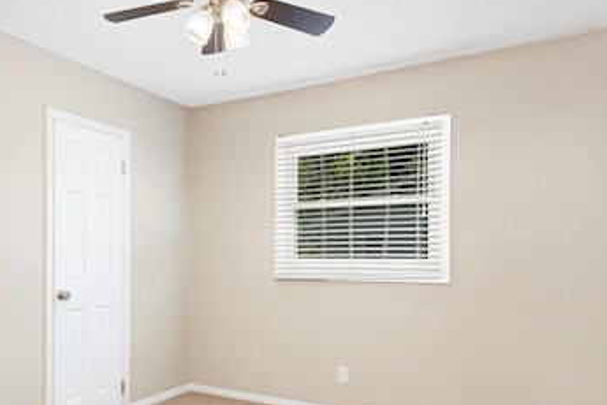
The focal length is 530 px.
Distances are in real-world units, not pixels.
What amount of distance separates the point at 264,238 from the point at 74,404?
6.53ft

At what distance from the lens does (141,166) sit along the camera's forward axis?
4306 mm

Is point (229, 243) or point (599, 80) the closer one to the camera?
point (599, 80)

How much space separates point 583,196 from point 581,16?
103 cm

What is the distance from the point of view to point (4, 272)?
9.92ft

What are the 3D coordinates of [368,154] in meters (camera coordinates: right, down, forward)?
(0.46, -0.35, 4.22)

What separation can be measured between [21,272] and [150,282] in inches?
51.2

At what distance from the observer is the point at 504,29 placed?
3.54 meters

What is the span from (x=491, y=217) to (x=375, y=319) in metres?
1.07

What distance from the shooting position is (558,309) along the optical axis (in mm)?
3562

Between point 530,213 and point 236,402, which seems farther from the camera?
point 236,402

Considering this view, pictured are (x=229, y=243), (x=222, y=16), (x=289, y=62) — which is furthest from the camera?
(x=229, y=243)

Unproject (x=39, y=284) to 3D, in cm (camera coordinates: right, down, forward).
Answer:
(-174, 54, 326)

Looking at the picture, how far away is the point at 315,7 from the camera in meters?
3.10

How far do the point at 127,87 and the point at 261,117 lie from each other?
1.14 meters

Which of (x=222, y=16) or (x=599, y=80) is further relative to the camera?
(x=599, y=80)

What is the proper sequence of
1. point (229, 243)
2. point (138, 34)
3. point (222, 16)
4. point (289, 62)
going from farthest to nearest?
point (229, 243), point (289, 62), point (138, 34), point (222, 16)

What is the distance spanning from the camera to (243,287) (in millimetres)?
4558

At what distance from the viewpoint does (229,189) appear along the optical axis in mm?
4705

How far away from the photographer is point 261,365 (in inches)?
174

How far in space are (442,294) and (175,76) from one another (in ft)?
8.30

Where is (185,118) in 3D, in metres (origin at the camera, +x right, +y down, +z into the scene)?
(-1.11, -0.76, 4.92)

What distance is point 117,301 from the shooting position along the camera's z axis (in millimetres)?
3931
